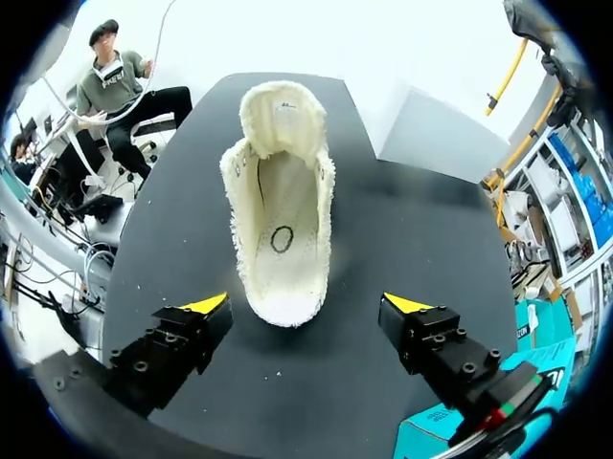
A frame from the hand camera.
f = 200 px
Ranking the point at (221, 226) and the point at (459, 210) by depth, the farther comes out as the point at (459, 210).
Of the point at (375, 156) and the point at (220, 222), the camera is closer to the point at (220, 222).
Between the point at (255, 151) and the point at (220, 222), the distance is 0.096 metres.
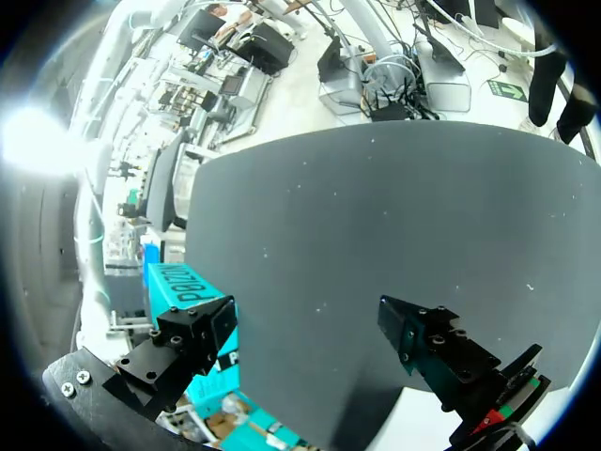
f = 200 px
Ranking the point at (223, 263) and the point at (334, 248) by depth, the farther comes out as the point at (223, 263).
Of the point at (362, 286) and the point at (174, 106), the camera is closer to the point at (362, 286).
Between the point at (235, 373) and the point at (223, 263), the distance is 0.313 metres.
